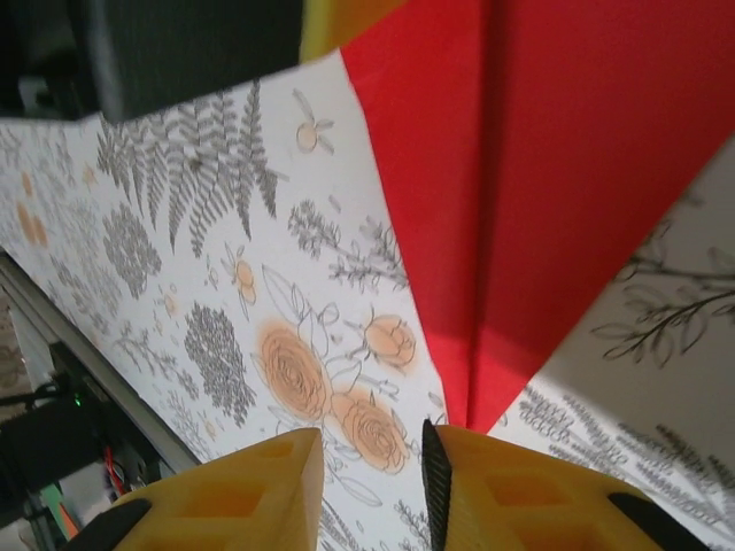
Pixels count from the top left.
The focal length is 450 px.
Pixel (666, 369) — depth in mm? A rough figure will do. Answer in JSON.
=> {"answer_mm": 86}
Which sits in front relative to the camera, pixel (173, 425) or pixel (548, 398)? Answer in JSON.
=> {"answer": "pixel (548, 398)"}
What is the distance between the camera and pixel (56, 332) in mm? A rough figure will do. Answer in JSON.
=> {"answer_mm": 444}
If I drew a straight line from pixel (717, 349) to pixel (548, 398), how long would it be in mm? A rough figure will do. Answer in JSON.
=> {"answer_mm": 36}
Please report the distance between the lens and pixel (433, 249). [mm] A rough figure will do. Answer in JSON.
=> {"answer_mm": 114}
